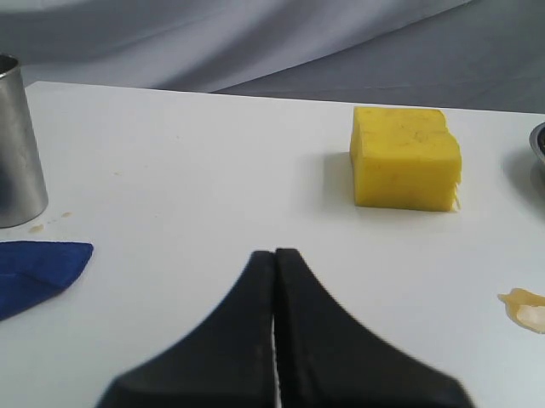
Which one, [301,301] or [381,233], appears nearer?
[301,301]

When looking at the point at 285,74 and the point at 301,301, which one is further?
the point at 285,74

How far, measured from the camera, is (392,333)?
31.2 centimetres

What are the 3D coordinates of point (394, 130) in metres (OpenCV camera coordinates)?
(0.133, -0.059, 0.454)

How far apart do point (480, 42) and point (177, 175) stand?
857mm

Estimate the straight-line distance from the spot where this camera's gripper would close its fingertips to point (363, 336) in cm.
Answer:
5.0

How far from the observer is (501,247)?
0.39m

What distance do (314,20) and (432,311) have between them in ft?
2.78

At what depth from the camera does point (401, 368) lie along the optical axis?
60 millimetres

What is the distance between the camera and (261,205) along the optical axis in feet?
1.45

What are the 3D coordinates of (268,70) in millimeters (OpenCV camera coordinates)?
(-6, -300, 1099)

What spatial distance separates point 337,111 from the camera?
25.45 inches

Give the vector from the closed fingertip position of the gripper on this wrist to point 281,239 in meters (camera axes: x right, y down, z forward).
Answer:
(0.008, 0.020, 0.278)

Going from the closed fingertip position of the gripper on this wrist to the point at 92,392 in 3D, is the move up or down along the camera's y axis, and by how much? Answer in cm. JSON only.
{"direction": "down", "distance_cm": 10.2}

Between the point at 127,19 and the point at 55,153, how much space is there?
24.92 inches

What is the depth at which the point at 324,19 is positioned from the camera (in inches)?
39.87

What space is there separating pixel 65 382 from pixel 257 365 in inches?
10.87

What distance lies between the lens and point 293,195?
458 mm

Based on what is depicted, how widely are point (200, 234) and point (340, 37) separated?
0.79 metres

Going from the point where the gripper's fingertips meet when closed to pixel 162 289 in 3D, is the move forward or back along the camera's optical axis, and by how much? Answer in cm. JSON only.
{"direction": "forward", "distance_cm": 22.6}

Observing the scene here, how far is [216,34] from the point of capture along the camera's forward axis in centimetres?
105.1

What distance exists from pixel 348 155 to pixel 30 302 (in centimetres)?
37.5

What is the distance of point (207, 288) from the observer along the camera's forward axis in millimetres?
347

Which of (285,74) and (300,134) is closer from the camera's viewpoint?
(300,134)

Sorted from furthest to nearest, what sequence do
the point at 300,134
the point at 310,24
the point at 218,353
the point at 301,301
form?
the point at 310,24
the point at 300,134
the point at 301,301
the point at 218,353

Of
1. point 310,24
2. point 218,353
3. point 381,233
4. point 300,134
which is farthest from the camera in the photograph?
point 310,24

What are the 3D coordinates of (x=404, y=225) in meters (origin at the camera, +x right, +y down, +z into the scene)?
(0.133, 0.040, 0.417)
